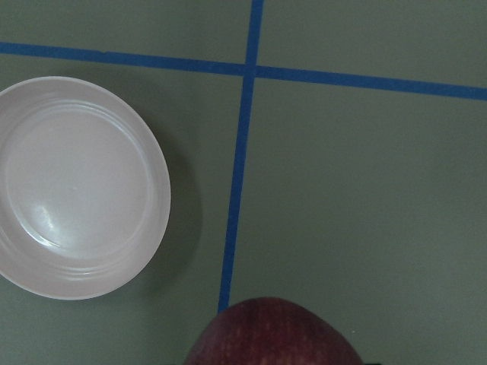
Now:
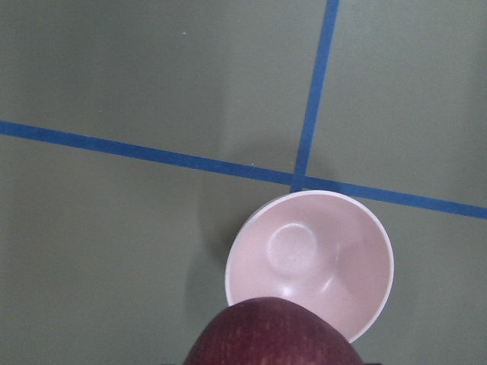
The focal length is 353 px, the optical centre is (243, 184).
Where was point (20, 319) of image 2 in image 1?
[430, 262]
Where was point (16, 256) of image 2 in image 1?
[432, 205]
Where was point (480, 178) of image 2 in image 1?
out of view
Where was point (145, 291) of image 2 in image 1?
out of view
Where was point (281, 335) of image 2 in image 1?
moved
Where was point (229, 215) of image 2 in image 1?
out of view
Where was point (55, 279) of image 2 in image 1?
[464, 225]
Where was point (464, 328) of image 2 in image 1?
out of view
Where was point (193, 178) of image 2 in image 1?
out of view
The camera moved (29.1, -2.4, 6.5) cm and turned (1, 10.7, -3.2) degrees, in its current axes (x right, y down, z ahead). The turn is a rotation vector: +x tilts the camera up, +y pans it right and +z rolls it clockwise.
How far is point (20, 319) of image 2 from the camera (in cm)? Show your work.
In image 1: (430, 262)
Lens distortion: small
Without the rotation = (430, 262) rotated by (-1, -10.7, 3.2) degrees = (349, 270)
Shift in x = 349 - 20 = 329 px
Pixels from centre = 349 - 243 = 106 px
Depth = (focal length · move right - pixels from centre · move ahead) / shift = (353 · 29.1 - 106 · 6.5) / 329 = (10272.3 - 689) / 329 = 9583.3 / 329 = 29.1 cm
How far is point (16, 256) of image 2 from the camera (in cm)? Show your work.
In image 1: (432, 205)
Lens distortion: small
Without the rotation = (432, 205) rotated by (-1, -10.7, 3.2) degrees = (353, 217)
Shift in x = 353 - 16 = 337 px
Pixels from centre = 353 - 243 = 110 px
Depth = (focal length · move right - pixels from centre · move ahead) / shift = (353 · 29.1 - 110 · 6.5) / 337 = (10272.3 - 715) / 337 = 9557.3 / 337 = 28.4 cm
